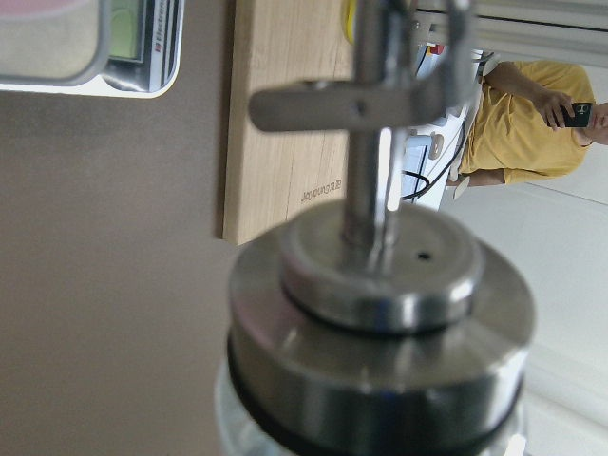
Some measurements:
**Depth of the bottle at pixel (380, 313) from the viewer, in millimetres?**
138

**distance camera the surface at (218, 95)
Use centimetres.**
30.6

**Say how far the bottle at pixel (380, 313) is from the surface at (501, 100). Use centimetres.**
178.2

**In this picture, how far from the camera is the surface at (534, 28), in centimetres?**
42.9

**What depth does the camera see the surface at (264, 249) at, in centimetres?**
18.0

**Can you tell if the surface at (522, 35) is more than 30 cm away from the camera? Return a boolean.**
True

